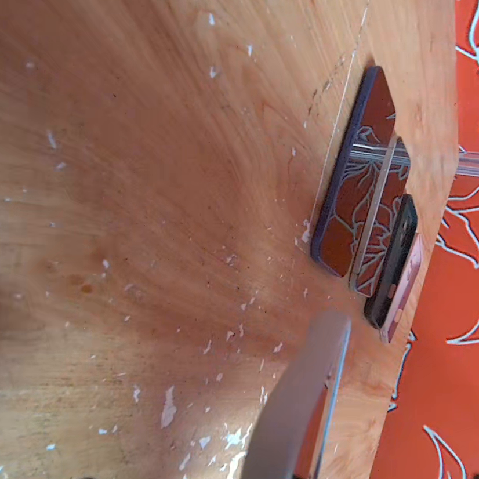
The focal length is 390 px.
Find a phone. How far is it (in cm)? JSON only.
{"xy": [336, 238], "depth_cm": 30.2}
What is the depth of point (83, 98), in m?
0.12
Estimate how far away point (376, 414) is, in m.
0.64
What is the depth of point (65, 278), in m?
0.13
